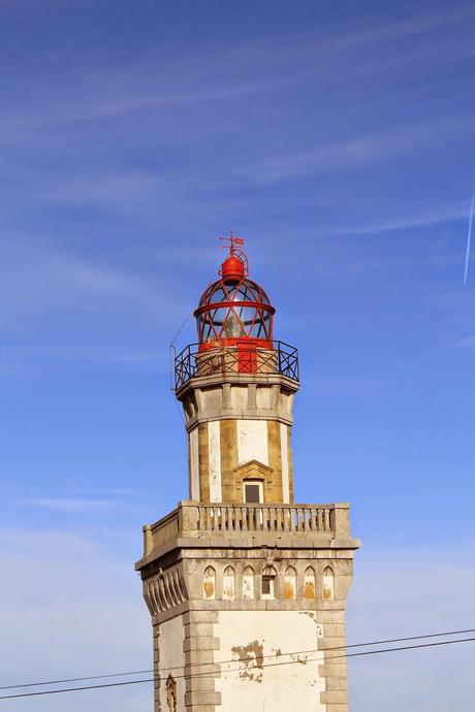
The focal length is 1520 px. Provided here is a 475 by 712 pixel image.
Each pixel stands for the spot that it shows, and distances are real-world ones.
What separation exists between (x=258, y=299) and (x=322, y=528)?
7695 millimetres

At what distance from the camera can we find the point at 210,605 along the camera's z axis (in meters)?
42.6

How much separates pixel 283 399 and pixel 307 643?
301 inches

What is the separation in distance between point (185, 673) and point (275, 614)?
3017mm

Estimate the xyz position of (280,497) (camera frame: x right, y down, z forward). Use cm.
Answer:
(128, 424, 4528)

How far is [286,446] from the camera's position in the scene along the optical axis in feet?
152

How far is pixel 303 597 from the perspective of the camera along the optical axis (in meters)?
43.4

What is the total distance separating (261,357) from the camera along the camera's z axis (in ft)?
153

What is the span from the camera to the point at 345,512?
44.1 metres

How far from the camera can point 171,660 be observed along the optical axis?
44312mm

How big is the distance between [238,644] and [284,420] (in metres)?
7.31

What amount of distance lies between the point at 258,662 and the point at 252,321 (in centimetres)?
1069

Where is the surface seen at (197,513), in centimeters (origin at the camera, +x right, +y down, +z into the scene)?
(-113, 449, 4328)

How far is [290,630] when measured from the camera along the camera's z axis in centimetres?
4294

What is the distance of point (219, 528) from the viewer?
142ft

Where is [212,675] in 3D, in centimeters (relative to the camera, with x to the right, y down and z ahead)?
(-70, 885, 4200)

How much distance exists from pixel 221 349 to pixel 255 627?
8.71 m

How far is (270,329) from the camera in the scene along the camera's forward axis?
4719cm
